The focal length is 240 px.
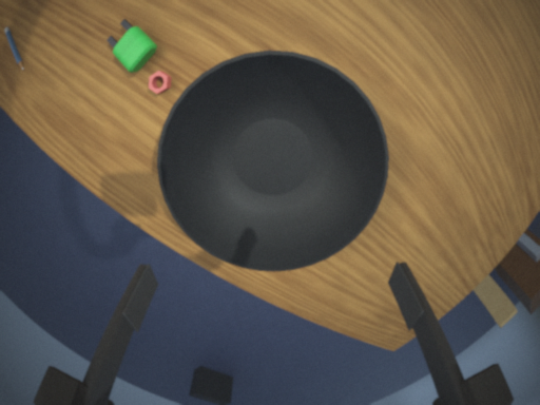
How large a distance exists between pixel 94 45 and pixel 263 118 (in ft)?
0.689

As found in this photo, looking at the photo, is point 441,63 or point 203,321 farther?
point 203,321

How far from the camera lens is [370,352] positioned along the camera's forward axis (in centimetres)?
194.3

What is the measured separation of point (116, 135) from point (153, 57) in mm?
93

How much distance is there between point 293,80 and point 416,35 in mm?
150

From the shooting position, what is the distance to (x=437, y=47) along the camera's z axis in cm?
17.0

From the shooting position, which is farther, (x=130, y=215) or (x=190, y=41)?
(x=130, y=215)

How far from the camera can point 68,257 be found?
141.6cm

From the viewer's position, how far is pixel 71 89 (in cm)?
18.5

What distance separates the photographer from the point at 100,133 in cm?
21.2

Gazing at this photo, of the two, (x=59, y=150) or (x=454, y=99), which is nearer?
(x=454, y=99)

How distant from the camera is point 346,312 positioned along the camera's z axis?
1.093 ft

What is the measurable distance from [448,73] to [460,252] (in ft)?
0.882

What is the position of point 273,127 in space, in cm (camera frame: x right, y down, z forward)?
(0.3, -6.9, 21.1)

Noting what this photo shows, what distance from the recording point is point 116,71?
183mm

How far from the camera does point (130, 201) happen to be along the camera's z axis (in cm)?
24.9

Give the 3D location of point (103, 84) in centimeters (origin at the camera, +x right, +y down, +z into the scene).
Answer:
(-17.7, -12.6, 18.8)
